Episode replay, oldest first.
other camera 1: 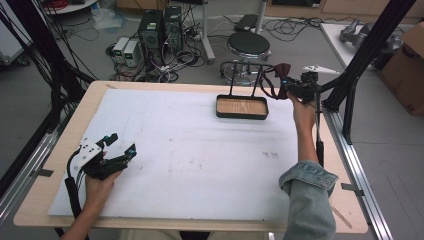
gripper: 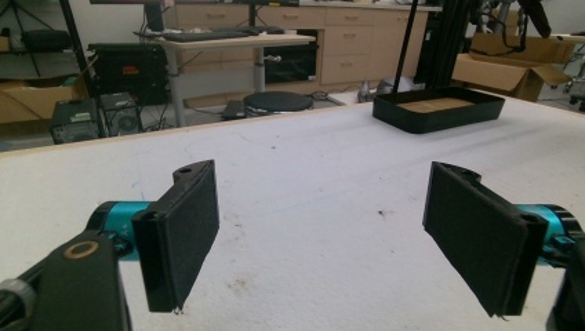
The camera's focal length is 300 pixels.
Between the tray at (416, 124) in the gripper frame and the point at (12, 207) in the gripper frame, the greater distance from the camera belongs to the tray at (416, 124) in the gripper frame.
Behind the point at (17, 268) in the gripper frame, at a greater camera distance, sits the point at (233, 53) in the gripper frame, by 2067 mm.
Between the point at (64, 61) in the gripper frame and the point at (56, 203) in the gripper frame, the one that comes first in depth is the point at (56, 203) in the gripper frame.
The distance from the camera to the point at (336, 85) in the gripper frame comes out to 2846 mm.
